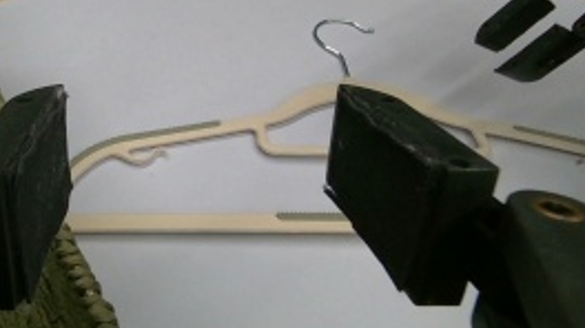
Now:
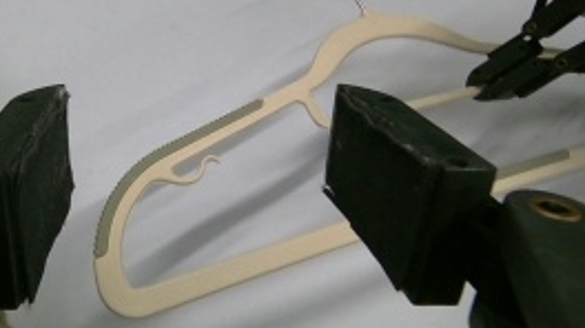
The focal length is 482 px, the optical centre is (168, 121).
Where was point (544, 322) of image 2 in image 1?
on the gripper
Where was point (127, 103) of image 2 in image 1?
[186, 109]
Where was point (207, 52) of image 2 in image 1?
[263, 62]
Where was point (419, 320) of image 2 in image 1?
out of view
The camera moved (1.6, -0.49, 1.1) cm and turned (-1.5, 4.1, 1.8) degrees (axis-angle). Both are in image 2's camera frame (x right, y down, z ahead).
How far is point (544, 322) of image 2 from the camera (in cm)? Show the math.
Match in image 1: it moves with the camera, so can't triangulate
Depth by eye ≈ 5.5 cm
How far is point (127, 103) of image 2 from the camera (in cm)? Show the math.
Match in image 1: (186, 109)
Lens distortion: small
Corrected for the turn = (186, 109) rotated by (1.5, -4.1, -1.8) degrees = (151, 96)
Shift in x = 151 − 127 = 24 px
Pixels from centre = 151 − 168 = -17 px
Depth = (focal length × move right − pixels from centre × move ahead) ÷ shift = (482 × 1.6 − (-17) × 1.1) ÷ 24 = (771.2 − (-18.7)) ÷ 24 = 789.9 ÷ 24 = 32.9 cm
